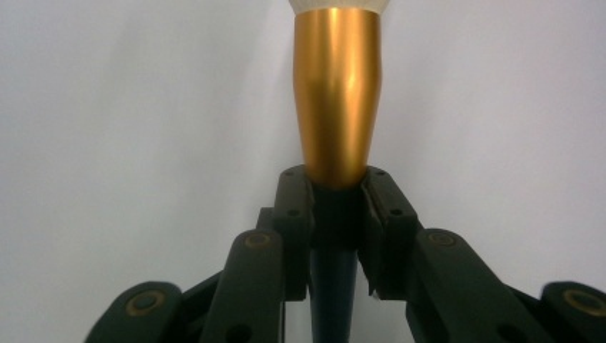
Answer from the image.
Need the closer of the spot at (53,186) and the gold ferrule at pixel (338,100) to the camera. The gold ferrule at pixel (338,100).
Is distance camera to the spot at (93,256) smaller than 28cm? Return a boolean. True
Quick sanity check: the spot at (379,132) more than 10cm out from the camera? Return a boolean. True
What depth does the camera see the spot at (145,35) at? 14.0cm.
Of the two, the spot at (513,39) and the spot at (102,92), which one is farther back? The spot at (513,39).
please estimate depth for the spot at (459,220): 15.9cm.
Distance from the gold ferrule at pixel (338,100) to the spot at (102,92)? 11.6cm.
